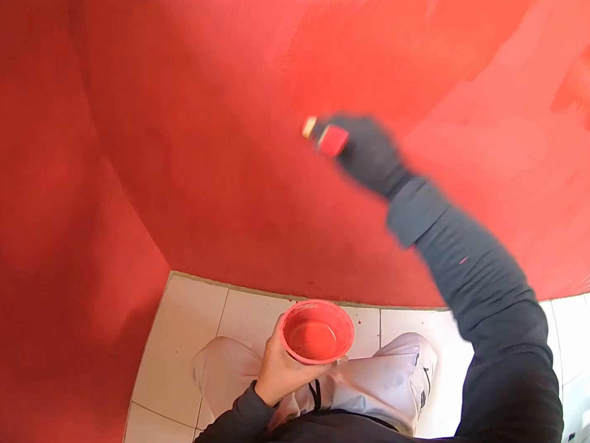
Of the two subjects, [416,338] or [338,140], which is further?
[416,338]

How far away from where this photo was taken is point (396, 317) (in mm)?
888

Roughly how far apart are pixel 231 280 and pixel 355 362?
1.769ft

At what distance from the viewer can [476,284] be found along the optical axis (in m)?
0.23

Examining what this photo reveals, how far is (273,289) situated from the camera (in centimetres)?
90.8

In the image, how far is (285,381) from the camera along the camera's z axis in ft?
0.92

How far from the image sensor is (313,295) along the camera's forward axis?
886 millimetres

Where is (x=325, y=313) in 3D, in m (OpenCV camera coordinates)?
(0.041, 0.124, 0.326)

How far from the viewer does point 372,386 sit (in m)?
0.48

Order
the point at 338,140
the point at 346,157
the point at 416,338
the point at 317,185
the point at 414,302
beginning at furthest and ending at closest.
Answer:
1. the point at 414,302
2. the point at 416,338
3. the point at 317,185
4. the point at 346,157
5. the point at 338,140

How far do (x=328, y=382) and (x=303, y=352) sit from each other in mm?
258

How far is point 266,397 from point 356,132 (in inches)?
13.92

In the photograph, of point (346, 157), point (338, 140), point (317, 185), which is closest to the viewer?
point (338, 140)

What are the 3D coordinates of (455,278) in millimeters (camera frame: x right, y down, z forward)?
(193, 72, 256)

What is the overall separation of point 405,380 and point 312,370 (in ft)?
1.15

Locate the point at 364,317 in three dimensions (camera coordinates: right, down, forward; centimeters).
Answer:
(26.1, 36.8, 89.7)

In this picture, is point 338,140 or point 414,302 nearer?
point 338,140

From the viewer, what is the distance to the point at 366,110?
1.193 feet

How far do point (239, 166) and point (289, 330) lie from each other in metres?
0.34

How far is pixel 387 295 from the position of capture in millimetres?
837

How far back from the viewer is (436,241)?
266mm

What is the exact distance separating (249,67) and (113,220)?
0.54 m

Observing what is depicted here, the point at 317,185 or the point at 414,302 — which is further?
the point at 414,302
